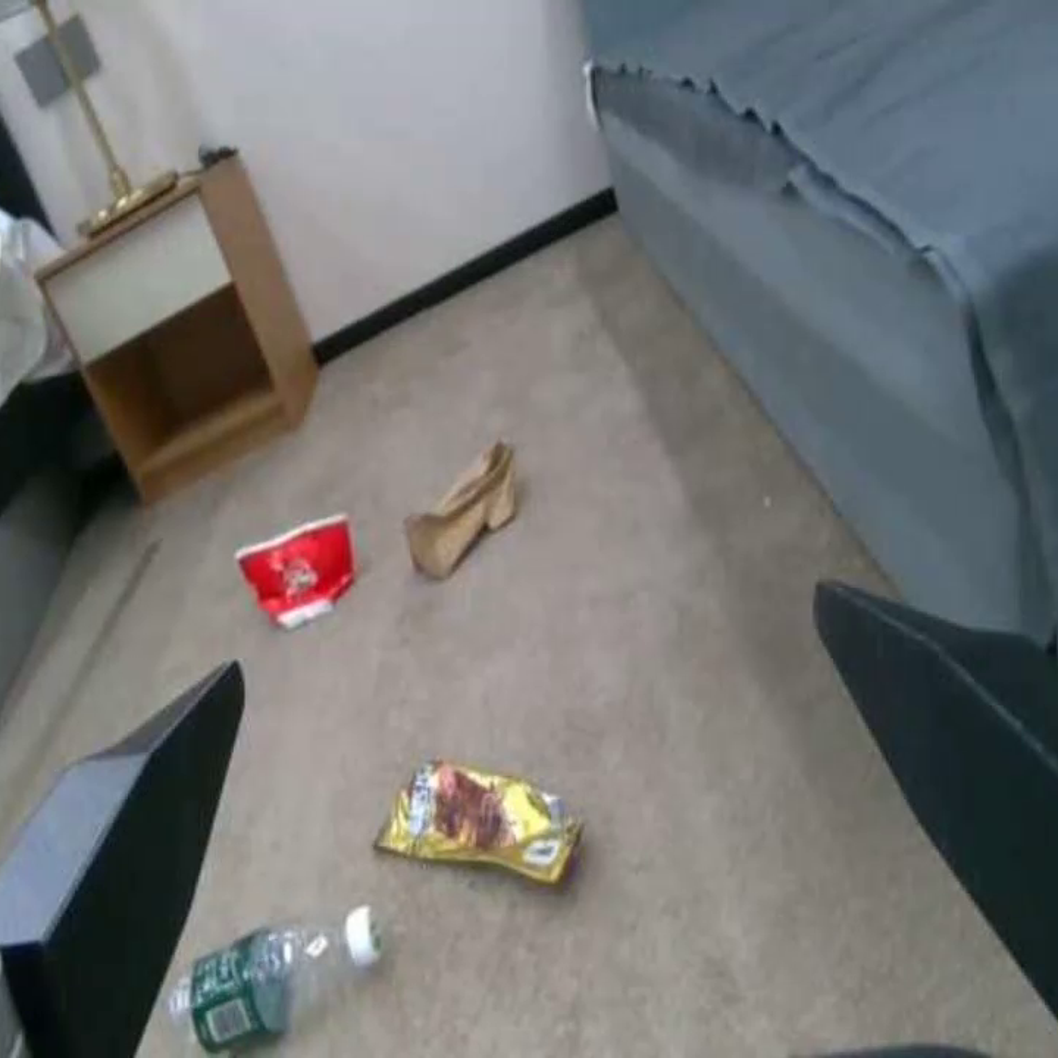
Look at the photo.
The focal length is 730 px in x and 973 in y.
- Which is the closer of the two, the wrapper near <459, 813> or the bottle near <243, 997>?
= bottle
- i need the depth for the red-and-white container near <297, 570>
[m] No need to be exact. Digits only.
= 1.00
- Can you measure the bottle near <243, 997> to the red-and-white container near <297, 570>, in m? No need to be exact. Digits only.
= 0.51
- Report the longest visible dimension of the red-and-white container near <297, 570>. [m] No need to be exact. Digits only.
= 0.14
